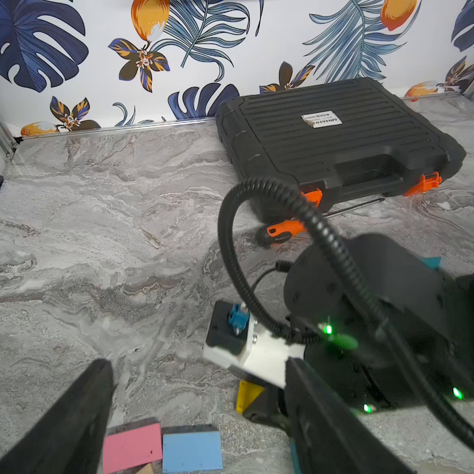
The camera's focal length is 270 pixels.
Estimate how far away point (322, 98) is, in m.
0.532
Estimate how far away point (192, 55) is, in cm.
57.3
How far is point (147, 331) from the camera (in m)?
0.355
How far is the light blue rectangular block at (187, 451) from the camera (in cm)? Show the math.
Physical size ~ 6.1 cm
Edges: (163, 453), (221, 450)
Apparent size = sqrt((221 - 163)**2 + (453 - 450)**2) = 58 px
Distance = focal length * physical size / apparent size = 270 * 6.1 / 58 = 28.4 cm
